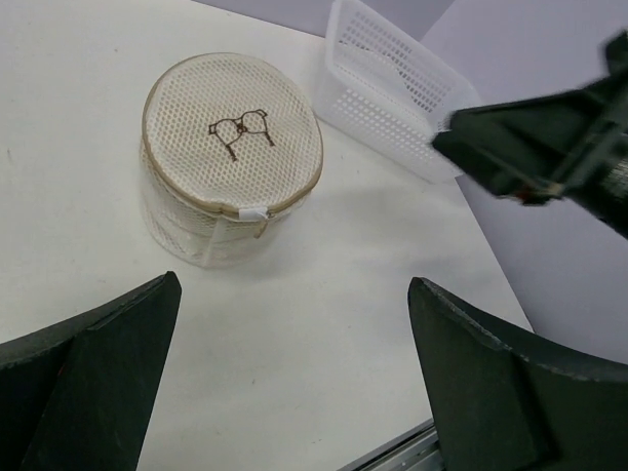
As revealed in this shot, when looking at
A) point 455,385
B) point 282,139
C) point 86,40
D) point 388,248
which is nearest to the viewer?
point 455,385

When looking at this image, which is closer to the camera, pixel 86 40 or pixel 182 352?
pixel 182 352

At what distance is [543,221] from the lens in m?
0.734

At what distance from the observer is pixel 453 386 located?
0.346 feet

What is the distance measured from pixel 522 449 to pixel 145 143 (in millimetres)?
332

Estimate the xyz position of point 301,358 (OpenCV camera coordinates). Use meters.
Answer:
(-0.014, 0.137, 0.447)

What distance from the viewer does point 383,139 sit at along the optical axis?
2.187 feet

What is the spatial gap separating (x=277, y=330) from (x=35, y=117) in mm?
342

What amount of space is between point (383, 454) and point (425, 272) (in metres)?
0.279

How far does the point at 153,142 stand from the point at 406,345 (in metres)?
0.400

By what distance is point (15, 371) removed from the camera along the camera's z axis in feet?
0.219

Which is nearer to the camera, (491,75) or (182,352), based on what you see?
(182,352)

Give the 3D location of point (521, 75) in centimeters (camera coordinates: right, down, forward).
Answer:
(38.6, -29.7, 74.4)

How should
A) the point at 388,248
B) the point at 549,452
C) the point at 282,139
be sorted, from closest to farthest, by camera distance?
the point at 549,452 < the point at 282,139 < the point at 388,248

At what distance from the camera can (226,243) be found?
0.403m

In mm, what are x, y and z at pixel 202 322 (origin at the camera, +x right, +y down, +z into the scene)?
(-114, 89, 407)

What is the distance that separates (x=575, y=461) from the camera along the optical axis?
0.200 ft

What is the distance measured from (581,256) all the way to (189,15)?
0.758 metres

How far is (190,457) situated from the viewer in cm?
34.7

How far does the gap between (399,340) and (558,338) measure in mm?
390

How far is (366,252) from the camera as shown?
1.903ft

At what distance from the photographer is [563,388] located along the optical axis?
0.060 metres
